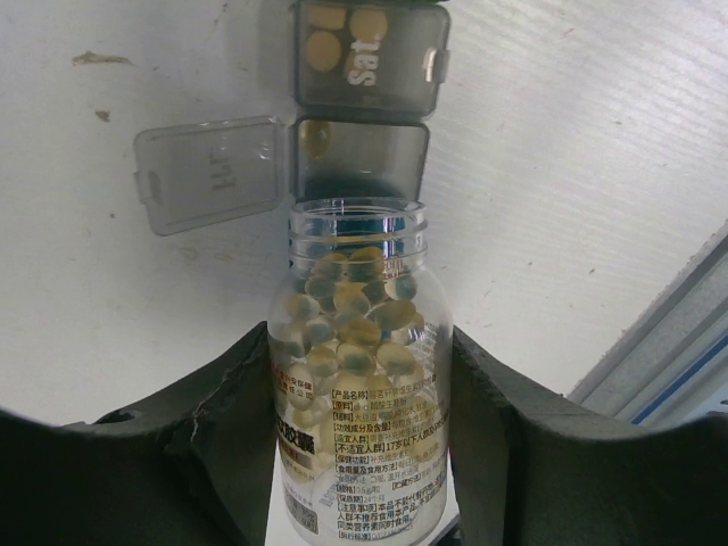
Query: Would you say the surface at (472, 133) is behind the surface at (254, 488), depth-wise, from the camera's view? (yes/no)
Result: Yes.
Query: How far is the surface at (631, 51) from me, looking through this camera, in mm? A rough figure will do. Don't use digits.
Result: One hundred thirty-six millimetres.
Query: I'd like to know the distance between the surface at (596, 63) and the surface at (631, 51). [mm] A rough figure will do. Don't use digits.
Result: Eleven millimetres.
